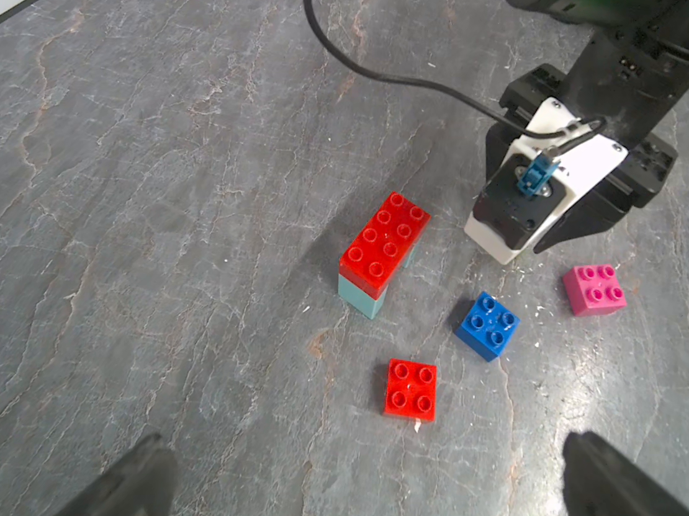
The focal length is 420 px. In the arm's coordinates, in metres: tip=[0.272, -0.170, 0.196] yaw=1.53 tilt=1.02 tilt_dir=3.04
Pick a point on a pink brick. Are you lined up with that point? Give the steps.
Pink brick: pixel (593, 289)
Spot straight below the gripper: (339, 471)
Error right in the image: about 0.183 m
Error up in the image: about 0.107 m
Image right, in the arm's axes = (cos(yaw), sin(yaw)) = (cos(1.53), sin(1.53)) = (0.041, 0.999)
Image up, in the arm's axes = (-sin(yaw), cos(yaw)) = (-0.999, 0.041)
Move = error right * image right + error up * image up = 0.183 * (0.041, 0.999) + 0.107 * (-0.999, 0.041) = (-0.099, 0.187) m
Goal = tip + move = (0.272, -0.170) + (-0.099, 0.187) = (0.173, 0.017) m
Length of the move = sqrt((-0.099)^2 + 0.187^2) = 0.212 m
Lined up (within 0.02 m)? 0.212 >= 0.02, so no
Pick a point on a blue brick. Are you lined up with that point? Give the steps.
Blue brick: pixel (490, 325)
Spot straight below the gripper: (339, 471)
Error right in the image: about 0.102 m
Error up in the image: about 0.081 m
Image right, in the arm's axes = (cos(yaw), sin(yaw)) = (cos(1.53), sin(1.53)) = (0.041, 0.999)
Image up, in the arm's axes = (-sin(yaw), cos(yaw)) = (-0.999, 0.041)
Move = error right * image right + error up * image up = 0.102 * (0.041, 0.999) + 0.081 * (-0.999, 0.041) = (-0.077, 0.105) m
Goal = tip + move = (0.272, -0.170) + (-0.077, 0.105) = (0.195, -0.065) m
Length of the move = sqrt((-0.077)^2 + 0.105^2) = 0.130 m
Lined up (within 0.02 m)? 0.130 >= 0.02, so no
